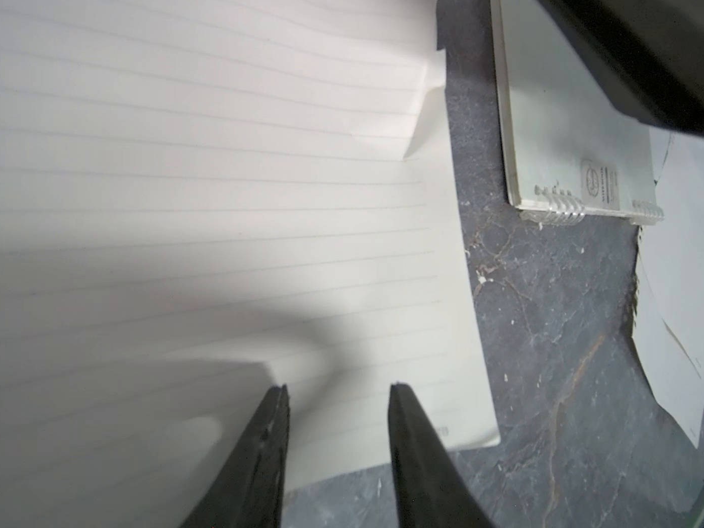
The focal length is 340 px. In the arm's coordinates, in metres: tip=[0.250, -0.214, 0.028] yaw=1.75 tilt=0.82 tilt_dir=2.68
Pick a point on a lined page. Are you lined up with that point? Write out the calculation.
Lined page: at (151, 200)
Going straight down, the gripper lands at: (305, 392)
Gap right in the image ≈ -0.048 m
Gap up in the image ≈ 0.052 m
Image right, in the arm's axes = (cos(yaw), sin(yaw)) = (cos(1.75), sin(1.75)) = (-0.178, 0.984)
Image up, in the arm's axes = (-sin(yaw), cos(yaw)) = (-0.984, -0.178)
Move = gap right × image right + gap up × image up = -0.048 × (-0.178, 0.984) + 0.052 × (-0.984, -0.178) = (-0.043, -0.056) m
Goal = tip + move = (0.250, -0.214) + (-0.043, -0.056) = (0.207, -0.270) m
Length of the move = √((-0.043)² + (-0.056)²) = 0.071 m
Lined up (within 0.02 m)? 0.071 ≥ 0.02, so no
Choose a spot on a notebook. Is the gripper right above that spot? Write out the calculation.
Notebook: at (573, 146)
Going straight down, the gripper lands at: (305, 392)
Gap right in the image ≈ 0.184 m
Gap up in the image ≈ 0.110 m
Image right, in the arm's axes = (cos(yaw), sin(yaw)) = (cos(1.75), sin(1.75)) = (-0.178, 0.984)
Image up, in the arm's axes = (-sin(yaw), cos(yaw)) = (-0.984, -0.178)
Move = gap right × image right + gap up × image up = 0.184 × (-0.178, 0.984) + 0.110 × (-0.984, -0.178) = (-0.141, 0.161) m
Goal = tip + move = (0.250, -0.214) + (-0.141, 0.161) = (0.109, -0.053) m
Length of the move = √((-0.141)² + 0.161²) = 0.214 m
Lined up (within 0.02 m)? 0.214 ≥ 0.02, so no
